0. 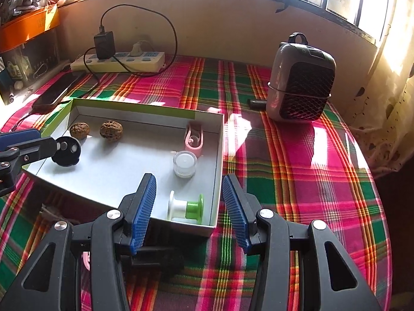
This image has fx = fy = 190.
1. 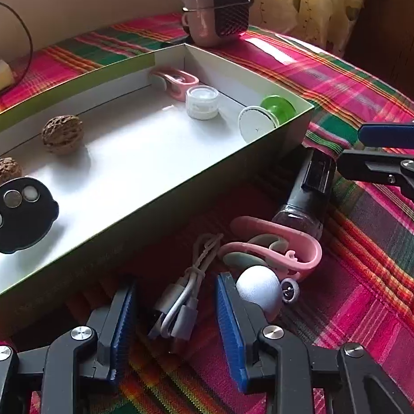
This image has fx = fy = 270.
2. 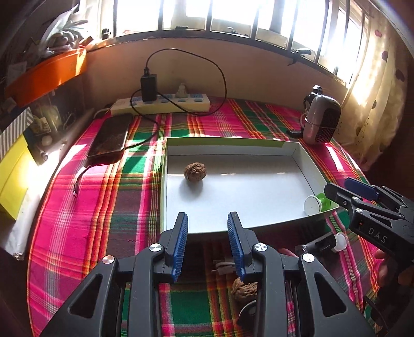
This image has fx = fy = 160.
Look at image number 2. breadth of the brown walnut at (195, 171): 1.2 inches
